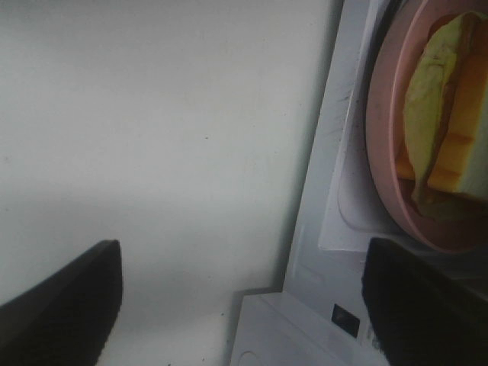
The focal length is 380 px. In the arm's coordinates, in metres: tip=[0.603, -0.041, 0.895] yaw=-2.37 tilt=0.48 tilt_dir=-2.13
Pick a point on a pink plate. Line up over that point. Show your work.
Pink plate: at (406, 40)
Going straight down, the gripper lands at: (135, 164)
Error right in the image ≈ 0.142 m
Error up in the image ≈ 0.078 m
Image right, in the arm's axes = (cos(yaw), sin(yaw)) = (cos(-2.37), sin(-2.37)) = (-0.717, -0.697)
Image up, in the arm's axes = (-sin(yaw), cos(yaw)) = (0.697, -0.717)
Move = error right × image right + error up × image up = 0.142 × (-0.717, -0.697) + 0.078 × (0.697, -0.717) = (-0.047, -0.155) m
Target = tip + move = (0.603, -0.041) + (-0.047, -0.155) = (0.556, -0.196) m
Length of the move = √((-0.047)² + (-0.155)²) = 0.162 m
Lined up to begin with (within 0.02 m)? 0.162 ≥ 0.02, so no
